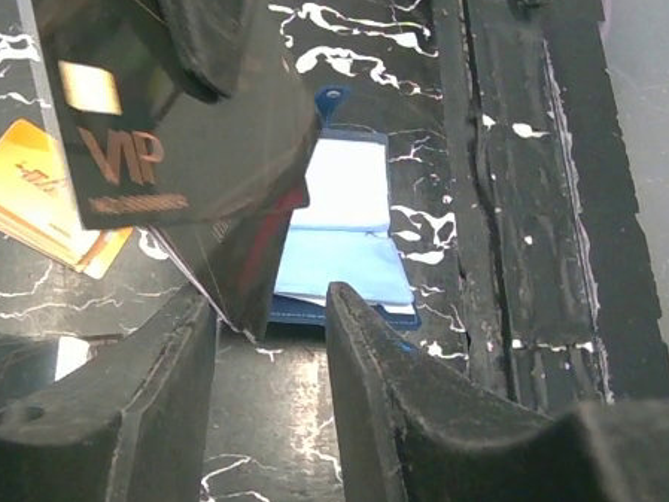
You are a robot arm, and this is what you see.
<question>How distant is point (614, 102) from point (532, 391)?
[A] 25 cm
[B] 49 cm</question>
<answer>A</answer>
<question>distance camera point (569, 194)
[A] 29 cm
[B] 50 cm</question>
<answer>B</answer>
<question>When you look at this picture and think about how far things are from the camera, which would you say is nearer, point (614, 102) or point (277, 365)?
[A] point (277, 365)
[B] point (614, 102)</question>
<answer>A</answer>
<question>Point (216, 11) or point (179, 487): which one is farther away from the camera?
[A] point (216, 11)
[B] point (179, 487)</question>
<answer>A</answer>
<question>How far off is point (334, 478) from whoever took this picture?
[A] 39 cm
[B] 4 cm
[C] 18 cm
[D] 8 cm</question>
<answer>A</answer>
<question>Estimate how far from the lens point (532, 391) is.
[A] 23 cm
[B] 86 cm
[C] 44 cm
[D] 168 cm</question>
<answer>C</answer>
